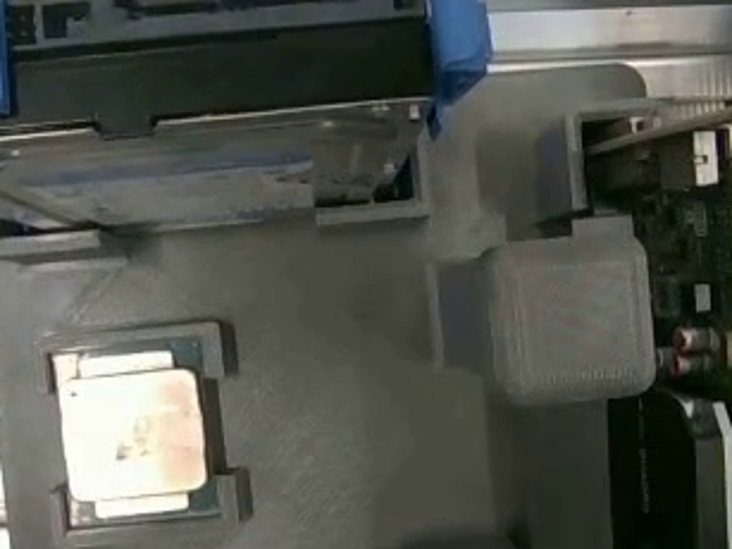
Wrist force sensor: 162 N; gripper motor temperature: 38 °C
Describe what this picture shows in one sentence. A grey fixture holds a square metal-topped computer chip at the lower left, with a black component with blue ends along the top, and a rounded grey block and part of a circuit board on the right.
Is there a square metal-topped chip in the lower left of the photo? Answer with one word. Yes
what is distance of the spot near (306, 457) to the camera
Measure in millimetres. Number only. 297
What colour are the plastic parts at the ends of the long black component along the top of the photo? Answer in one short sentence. They are blue.
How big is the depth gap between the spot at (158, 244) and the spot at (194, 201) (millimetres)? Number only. 61
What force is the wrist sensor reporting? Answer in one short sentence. The wrist sensor is reporting 162 N.
